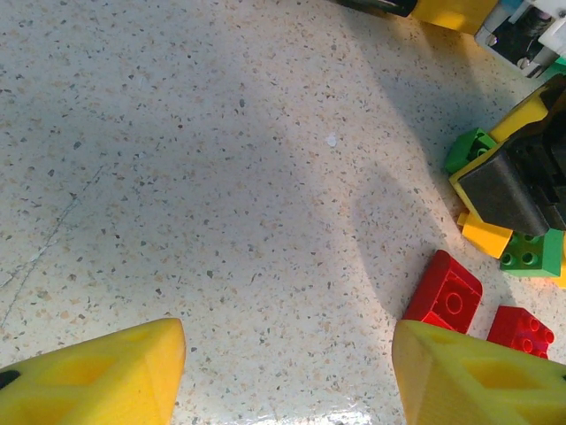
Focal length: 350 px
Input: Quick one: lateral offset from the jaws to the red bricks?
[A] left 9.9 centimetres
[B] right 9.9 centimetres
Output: B
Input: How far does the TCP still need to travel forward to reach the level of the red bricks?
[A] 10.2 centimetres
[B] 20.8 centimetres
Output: A
